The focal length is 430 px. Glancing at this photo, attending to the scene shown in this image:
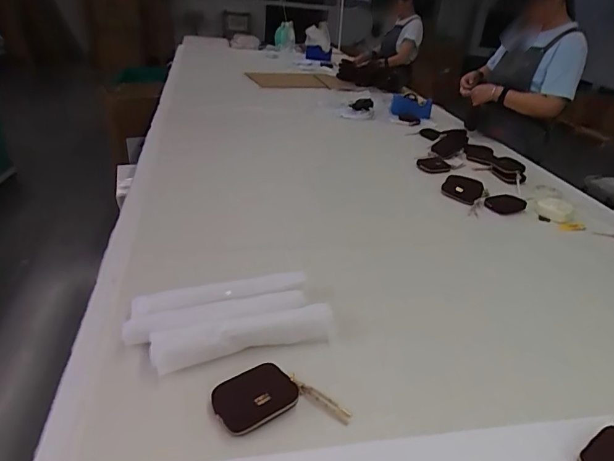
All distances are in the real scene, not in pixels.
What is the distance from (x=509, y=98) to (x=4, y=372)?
2.520 meters

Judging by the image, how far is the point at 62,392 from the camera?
603mm

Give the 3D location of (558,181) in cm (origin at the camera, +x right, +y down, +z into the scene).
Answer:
(82.6, -16.0, 139.9)

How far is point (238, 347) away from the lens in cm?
68.3

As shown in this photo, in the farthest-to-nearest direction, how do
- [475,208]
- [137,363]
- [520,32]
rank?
1. [520,32]
2. [475,208]
3. [137,363]

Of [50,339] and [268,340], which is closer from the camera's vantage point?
[268,340]

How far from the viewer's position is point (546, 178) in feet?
4.686

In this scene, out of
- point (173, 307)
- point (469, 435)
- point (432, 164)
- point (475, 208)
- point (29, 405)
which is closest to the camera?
point (469, 435)

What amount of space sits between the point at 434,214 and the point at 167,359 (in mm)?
889

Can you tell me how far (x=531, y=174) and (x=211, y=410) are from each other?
4.329 feet

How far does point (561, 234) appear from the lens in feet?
3.684

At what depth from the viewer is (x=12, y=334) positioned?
6.691 ft

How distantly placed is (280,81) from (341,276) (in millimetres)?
1576

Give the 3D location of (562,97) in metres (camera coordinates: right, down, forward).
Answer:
(0.956, -0.498, 1.592)

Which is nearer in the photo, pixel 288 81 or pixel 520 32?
pixel 520 32

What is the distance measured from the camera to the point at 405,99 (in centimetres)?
199.6

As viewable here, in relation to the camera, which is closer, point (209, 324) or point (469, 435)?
point (469, 435)

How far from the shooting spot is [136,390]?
0.608m

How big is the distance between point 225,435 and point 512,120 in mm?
1627

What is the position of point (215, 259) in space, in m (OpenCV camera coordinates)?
(-0.415, 0.133, 1.926)

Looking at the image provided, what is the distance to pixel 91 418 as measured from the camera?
1.858ft

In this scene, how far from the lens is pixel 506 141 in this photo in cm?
177.2

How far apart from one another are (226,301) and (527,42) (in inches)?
65.35
